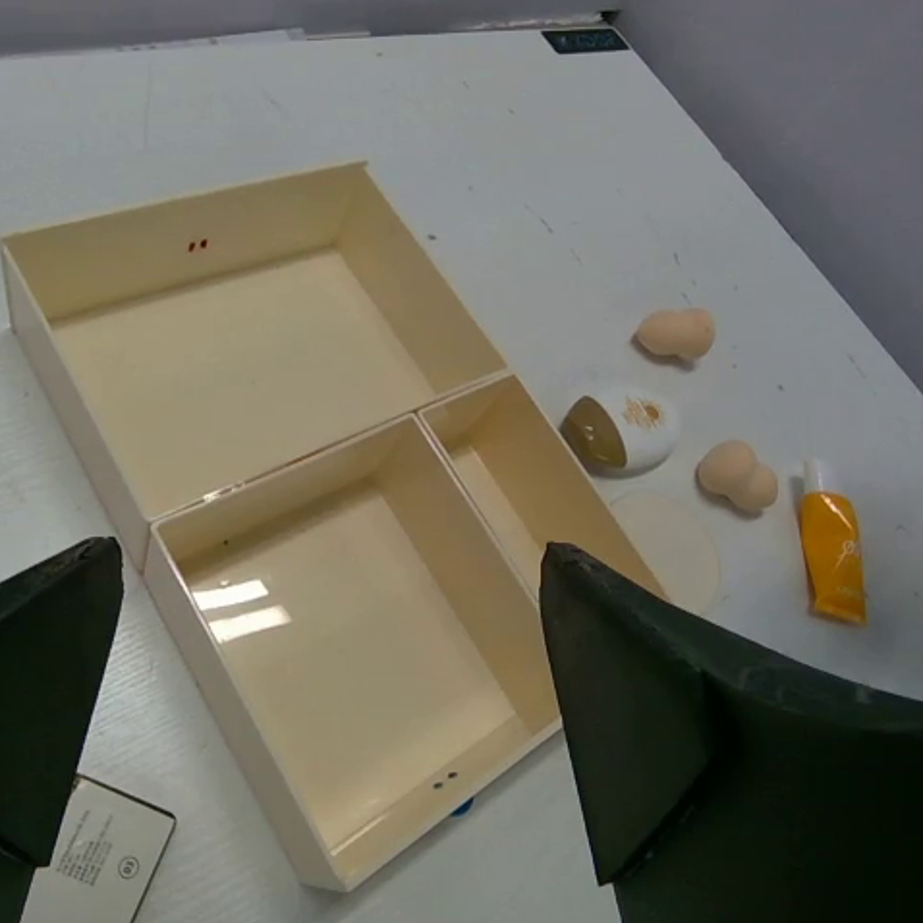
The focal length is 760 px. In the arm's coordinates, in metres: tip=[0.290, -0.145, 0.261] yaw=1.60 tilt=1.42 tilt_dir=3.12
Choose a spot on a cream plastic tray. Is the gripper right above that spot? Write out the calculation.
Cream plastic tray: at (244, 348)
Going straight down, the gripper lands at: (178, 760)
Error right in the image: about 0.010 m
Error up in the image: about 0.236 m
Image right, in the arm's axes = (cos(yaw), sin(yaw)) = (cos(1.60), sin(1.60)) = (-0.029, 1.000)
Image up, in the arm's axes = (-sin(yaw), cos(yaw)) = (-1.000, -0.029)
Move = error right * image right + error up * image up = 0.010 * (-0.029, 1.000) + 0.236 * (-1.000, -0.029) = (-0.236, 0.003) m
Target = tip + move = (0.290, -0.145) + (-0.236, 0.003) = (0.054, -0.142) m
Distance to move = sqrt((-0.236)^2 + 0.003^2) = 0.236 m
Lined up (within 0.02 m)? 0.236 >= 0.02, so no
